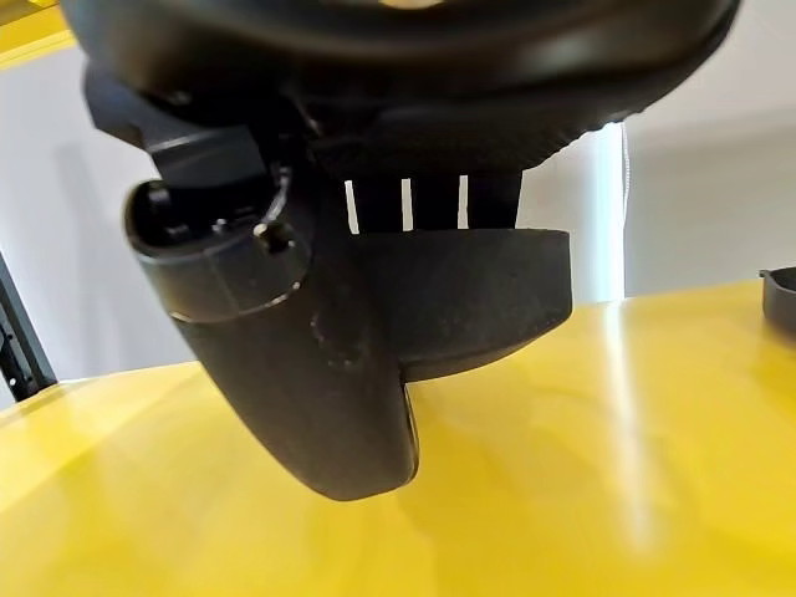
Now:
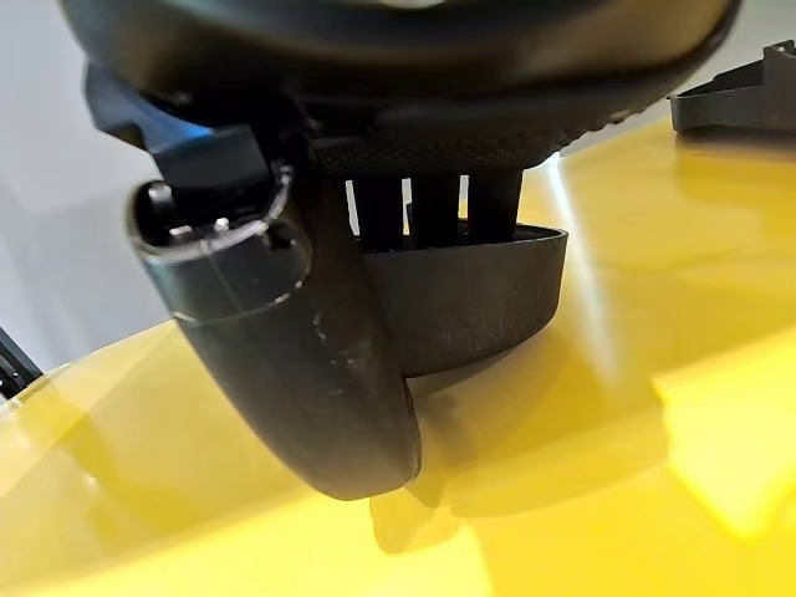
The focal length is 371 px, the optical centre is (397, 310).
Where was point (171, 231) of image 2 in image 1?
on the gripper
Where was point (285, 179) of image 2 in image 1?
on the gripper
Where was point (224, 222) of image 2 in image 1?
on the gripper
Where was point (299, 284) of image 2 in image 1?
on the gripper
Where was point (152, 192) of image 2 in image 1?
on the gripper
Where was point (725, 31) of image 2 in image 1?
on the gripper
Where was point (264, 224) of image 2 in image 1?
on the gripper
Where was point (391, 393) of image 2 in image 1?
on the gripper
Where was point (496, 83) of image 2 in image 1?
on the gripper
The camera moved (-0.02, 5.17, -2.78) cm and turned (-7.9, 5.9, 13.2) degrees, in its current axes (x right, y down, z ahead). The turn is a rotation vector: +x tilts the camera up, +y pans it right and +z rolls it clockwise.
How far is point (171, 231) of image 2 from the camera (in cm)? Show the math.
Match in image 1: it moves with the camera, so can't triangulate
Depth by eye ≈ 5.1 cm
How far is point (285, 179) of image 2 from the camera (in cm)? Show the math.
Match in image 1: it moves with the camera, so can't triangulate
Depth by eye ≈ 5.2 cm
